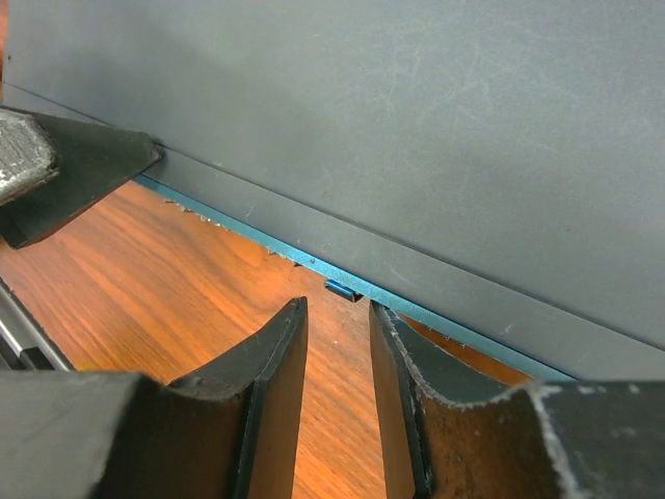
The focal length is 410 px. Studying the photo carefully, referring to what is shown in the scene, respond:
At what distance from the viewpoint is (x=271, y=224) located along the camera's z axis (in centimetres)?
14.8

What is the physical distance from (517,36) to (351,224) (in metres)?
0.068

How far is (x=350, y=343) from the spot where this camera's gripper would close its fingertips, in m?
0.042

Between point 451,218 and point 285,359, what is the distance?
60 mm

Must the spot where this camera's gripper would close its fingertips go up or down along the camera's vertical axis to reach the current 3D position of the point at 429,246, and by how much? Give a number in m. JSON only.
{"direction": "up", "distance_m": 0.021}

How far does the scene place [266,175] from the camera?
0.147 metres

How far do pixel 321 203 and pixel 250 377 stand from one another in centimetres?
7.4

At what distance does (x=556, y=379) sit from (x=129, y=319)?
28.6 cm

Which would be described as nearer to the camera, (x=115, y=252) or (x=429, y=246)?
(x=429, y=246)

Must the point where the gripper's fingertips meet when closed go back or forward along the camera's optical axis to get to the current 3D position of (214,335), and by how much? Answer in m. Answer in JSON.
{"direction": "forward", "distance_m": 0.080}

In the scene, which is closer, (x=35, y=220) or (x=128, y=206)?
(x=35, y=220)

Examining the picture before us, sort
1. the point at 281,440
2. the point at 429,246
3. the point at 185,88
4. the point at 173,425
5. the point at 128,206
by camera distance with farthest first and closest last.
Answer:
1. the point at 128,206
2. the point at 185,88
3. the point at 429,246
4. the point at 281,440
5. the point at 173,425

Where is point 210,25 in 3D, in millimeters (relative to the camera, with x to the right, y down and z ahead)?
(-50, -88, 154)

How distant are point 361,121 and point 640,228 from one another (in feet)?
0.260

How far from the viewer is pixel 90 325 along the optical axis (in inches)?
11.61

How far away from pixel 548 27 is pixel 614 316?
72 mm

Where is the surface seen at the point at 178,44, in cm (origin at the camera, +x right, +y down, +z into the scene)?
(-6.6, -8.6, 16.4)

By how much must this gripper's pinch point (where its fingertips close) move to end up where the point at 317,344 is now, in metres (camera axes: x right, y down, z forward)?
(-0.010, 0.024, 0.045)

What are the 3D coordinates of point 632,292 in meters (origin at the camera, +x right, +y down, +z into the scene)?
(0.068, 0.009, 0.095)

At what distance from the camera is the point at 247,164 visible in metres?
0.151

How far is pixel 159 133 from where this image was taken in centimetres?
17.5

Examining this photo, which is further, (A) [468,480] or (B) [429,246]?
(B) [429,246]

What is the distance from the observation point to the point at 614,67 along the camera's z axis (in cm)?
9.3

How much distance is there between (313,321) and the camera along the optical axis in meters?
0.195

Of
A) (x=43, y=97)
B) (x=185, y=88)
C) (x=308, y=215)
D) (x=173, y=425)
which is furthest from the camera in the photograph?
(x=43, y=97)

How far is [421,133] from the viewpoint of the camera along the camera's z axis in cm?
11.7

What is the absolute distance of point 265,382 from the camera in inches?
2.86
